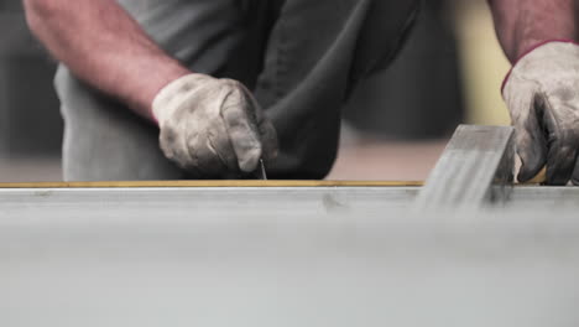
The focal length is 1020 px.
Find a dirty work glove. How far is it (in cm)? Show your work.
Location: (213, 126)
Edges: (155, 98), (272, 157)
Size in pixels = √((272 − 155)² + (157 − 98)²) = 131 px
Physical size ≈ 13.8 cm
Distance from the camera = focal length × physical size / size in pixels = 1020 × 13.8 / 131 = 107.5 cm
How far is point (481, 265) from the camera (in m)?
0.568
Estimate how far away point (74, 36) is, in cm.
123.5
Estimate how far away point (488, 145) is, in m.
0.766
